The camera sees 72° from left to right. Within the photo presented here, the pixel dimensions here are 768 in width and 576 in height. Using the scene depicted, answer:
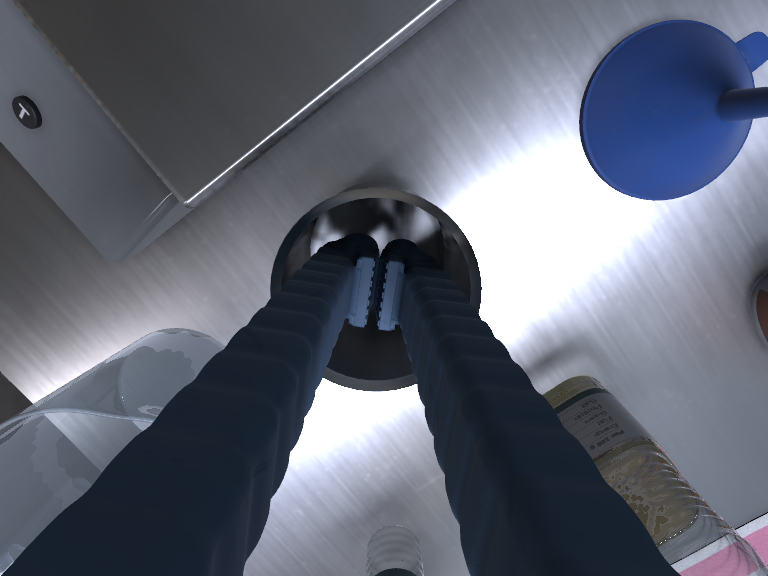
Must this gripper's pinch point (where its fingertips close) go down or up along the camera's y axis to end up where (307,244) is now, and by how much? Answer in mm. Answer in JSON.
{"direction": "up", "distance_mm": 24}

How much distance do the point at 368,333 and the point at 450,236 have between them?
8.8cm

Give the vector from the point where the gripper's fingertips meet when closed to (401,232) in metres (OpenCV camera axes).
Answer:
(0.017, -0.035, 0.072)

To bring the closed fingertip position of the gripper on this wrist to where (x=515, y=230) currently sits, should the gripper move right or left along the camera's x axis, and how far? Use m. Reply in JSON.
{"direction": "right", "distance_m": 0.099}

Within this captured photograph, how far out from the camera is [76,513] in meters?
0.072

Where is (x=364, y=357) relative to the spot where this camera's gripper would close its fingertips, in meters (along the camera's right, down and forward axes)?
(-0.007, 0.046, 0.004)

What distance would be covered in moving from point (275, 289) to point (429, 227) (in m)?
0.147

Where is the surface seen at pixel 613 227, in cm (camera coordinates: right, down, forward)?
(16.5, -4.3, 37.7)

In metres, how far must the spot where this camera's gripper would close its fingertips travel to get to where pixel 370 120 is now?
0.122

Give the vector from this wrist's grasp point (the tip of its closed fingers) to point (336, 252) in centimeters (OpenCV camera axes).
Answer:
(-2.1, -1.4, -2.6)

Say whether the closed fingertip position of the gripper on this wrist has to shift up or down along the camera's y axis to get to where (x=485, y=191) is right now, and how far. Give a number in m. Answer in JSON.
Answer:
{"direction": "up", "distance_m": 0.063}

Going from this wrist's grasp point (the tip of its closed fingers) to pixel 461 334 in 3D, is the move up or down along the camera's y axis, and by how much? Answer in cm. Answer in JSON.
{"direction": "down", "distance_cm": 2.1}

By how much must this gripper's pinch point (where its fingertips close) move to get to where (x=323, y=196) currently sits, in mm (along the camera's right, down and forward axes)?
(-38, -59, 67)

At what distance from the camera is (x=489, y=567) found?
3.93 inches

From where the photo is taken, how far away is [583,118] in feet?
1.150

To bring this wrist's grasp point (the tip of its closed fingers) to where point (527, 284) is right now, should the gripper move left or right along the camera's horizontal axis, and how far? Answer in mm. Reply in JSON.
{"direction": "right", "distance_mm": 110}

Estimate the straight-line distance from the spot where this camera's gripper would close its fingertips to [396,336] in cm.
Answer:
5.2

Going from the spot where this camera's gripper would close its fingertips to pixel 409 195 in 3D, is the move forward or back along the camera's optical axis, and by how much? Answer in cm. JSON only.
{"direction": "back", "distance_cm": 5.2}

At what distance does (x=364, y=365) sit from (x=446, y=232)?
99 millimetres

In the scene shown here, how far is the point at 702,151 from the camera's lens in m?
0.314
